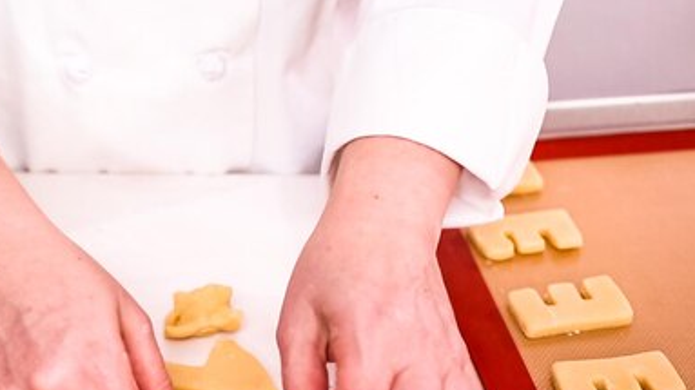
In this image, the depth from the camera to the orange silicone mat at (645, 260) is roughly 89 centimeters.
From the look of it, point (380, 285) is 74 centimeters from the camera.
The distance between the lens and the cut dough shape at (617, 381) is 80 centimeters.
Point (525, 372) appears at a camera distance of 82 centimeters.
